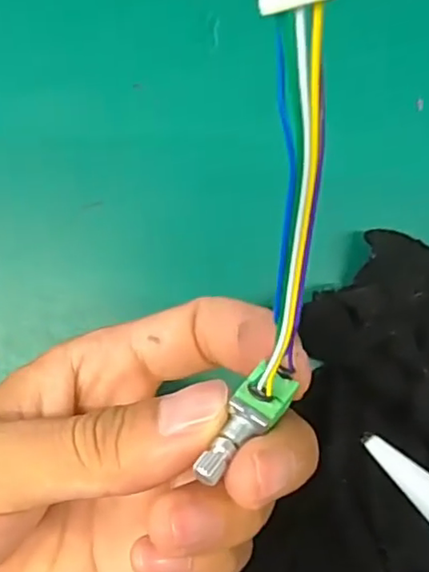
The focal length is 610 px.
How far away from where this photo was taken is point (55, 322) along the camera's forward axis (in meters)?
0.213

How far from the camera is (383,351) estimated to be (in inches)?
7.93

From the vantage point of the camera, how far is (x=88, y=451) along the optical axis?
0.131 metres

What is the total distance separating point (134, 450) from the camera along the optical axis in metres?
0.129

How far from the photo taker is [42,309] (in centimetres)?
21.3

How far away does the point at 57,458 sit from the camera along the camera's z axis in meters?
0.131

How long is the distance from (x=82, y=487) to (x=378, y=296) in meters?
0.117

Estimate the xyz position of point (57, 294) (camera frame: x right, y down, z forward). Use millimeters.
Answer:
(-57, 4, 214)

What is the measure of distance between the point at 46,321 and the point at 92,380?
0.052m

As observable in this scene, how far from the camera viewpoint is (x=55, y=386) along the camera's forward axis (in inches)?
6.45

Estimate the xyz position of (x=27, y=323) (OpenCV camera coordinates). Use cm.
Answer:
(-6.7, 1.4, 21.1)

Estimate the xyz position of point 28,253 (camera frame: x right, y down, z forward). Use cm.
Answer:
(-6.7, -1.0, 21.4)

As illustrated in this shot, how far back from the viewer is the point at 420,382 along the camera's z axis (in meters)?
0.195

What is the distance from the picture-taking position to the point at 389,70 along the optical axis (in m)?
0.262
